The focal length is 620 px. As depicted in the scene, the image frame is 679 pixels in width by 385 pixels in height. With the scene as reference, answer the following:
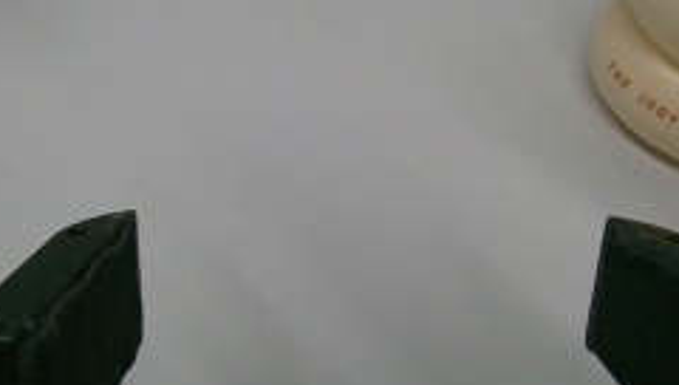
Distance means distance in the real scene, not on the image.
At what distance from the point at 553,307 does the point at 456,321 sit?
2.8cm

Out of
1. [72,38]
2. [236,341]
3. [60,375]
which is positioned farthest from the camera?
[72,38]

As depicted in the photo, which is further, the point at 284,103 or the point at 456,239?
the point at 284,103

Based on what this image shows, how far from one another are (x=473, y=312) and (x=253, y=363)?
6.4 cm

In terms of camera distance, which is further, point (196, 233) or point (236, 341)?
point (196, 233)

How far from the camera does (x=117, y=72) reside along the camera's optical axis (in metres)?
0.235

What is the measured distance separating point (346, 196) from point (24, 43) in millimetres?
152

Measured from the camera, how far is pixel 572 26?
0.858 feet

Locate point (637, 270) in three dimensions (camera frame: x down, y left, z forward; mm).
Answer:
(11, -42, 89)

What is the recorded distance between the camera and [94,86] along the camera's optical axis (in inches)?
9.07

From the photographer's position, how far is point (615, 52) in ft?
0.705

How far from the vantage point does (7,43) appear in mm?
245

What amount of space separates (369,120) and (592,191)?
0.078m

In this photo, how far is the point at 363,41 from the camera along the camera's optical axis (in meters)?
0.251

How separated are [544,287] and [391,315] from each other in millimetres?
46

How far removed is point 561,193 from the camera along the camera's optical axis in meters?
0.205

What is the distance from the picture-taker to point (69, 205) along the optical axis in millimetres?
194

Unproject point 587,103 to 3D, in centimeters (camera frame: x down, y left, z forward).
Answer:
(-3.3, -9.1, 23.3)

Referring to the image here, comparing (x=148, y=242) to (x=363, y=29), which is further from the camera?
(x=363, y=29)

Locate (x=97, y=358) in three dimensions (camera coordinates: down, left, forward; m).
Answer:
(0.022, 0.032, 0.078)

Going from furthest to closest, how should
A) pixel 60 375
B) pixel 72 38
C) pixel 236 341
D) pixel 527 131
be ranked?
pixel 72 38, pixel 527 131, pixel 236 341, pixel 60 375

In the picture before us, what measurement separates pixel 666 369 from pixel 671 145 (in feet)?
0.471

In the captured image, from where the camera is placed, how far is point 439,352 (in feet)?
0.549
